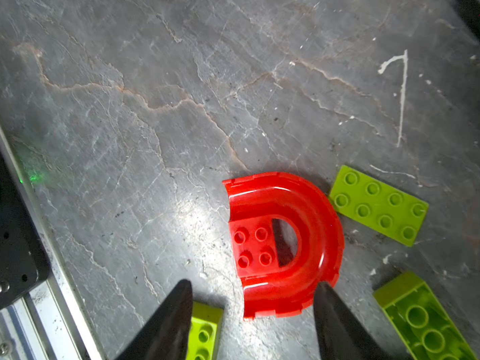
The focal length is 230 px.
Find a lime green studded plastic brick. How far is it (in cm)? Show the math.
Location: (428, 332)
Edges: (404, 342), (447, 314)
Apparent span = √((447 − 404)² + (342 − 314)²) = 51 px
Real span ≈ 3.2 cm
Depth = focal length × real span / apparent span = 230 × 3.2 / 51 = 14.4 cm
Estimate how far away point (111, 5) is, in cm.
21.3
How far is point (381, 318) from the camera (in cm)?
16.8
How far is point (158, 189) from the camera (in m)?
0.196
